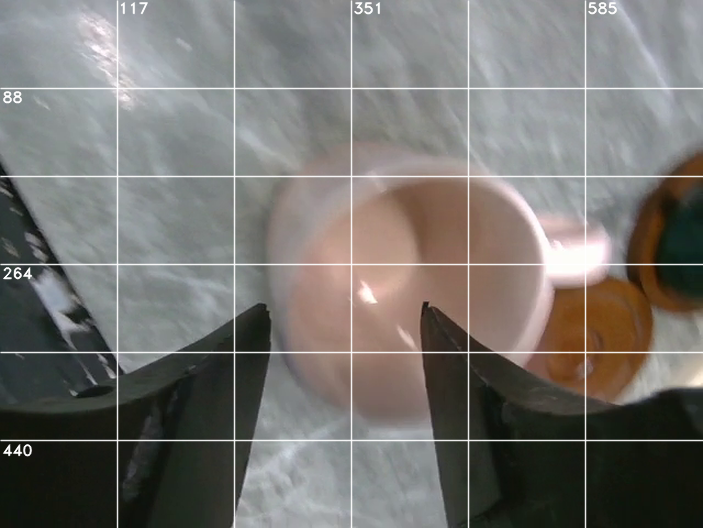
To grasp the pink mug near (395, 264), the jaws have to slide right.
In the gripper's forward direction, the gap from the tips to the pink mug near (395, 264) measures 51 millimeters.
